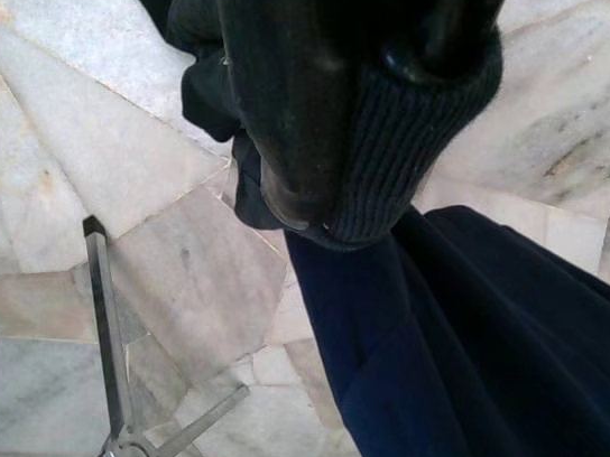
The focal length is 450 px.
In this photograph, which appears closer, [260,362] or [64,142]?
[64,142]

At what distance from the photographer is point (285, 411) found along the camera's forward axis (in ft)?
2.957

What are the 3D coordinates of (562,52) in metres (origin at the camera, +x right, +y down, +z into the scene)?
(0.381, -0.262, 0.654)

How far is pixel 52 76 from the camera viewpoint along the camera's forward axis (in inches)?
24.99

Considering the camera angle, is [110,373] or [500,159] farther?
[500,159]

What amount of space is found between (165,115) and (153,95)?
0.102 ft

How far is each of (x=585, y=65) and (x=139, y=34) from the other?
64.6 centimetres

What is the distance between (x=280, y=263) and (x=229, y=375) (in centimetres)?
26.0

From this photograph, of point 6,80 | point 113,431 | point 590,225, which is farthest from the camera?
point 590,225

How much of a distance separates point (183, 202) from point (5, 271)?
320mm

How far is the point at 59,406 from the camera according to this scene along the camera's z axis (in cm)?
86.7

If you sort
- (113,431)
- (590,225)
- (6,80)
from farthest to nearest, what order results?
(590,225) > (6,80) > (113,431)

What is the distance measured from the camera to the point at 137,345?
0.821 metres

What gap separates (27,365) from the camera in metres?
0.826

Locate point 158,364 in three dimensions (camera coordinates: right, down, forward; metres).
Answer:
(-0.272, 0.254, 0.839)

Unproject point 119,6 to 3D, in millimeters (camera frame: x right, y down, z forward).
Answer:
(-243, -292, 607)

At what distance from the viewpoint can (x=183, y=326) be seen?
2.659ft

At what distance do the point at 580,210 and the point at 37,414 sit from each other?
3.522 feet

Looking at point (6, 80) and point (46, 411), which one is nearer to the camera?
point (6, 80)

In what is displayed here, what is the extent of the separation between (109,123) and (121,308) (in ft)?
1.042

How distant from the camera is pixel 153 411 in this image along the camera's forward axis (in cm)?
88.1

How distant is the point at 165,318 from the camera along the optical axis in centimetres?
80.2

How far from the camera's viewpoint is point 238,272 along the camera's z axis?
77.4 cm
